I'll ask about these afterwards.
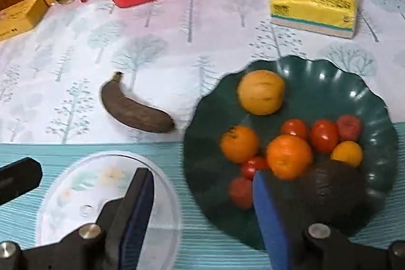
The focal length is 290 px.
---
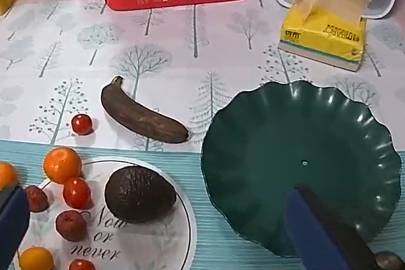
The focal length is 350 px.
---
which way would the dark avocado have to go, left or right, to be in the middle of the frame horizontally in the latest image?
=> right
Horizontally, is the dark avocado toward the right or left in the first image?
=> right
